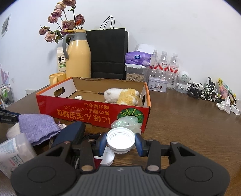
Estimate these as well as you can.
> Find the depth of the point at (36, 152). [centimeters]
17.2 cm.
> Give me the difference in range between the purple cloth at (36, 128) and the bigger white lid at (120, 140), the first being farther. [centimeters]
7.1 cm.
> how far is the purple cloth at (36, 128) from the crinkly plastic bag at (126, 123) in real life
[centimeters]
19.8 cm.
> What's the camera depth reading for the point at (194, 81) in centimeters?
60.9 cm.
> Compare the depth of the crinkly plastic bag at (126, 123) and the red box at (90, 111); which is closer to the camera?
The crinkly plastic bag.
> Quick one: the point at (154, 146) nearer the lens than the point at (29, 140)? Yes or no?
Yes.
